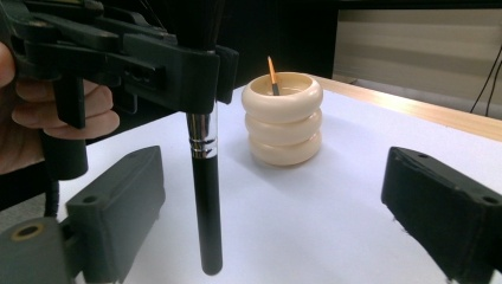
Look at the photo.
The cup — how wide is it in reality? Use a full sentence. Width-wise, the cup comes in at 9.5 cm.
camera to the cup distance pls
Use a full sentence. The picture puts the cup at a depth of 29.1 cm.
